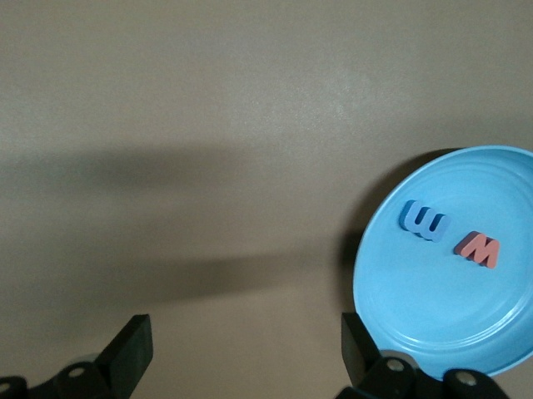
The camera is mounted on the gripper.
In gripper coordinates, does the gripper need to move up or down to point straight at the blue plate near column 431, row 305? down
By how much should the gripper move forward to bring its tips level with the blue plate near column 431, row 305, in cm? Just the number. 10.5
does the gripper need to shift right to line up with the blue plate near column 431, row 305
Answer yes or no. Yes.
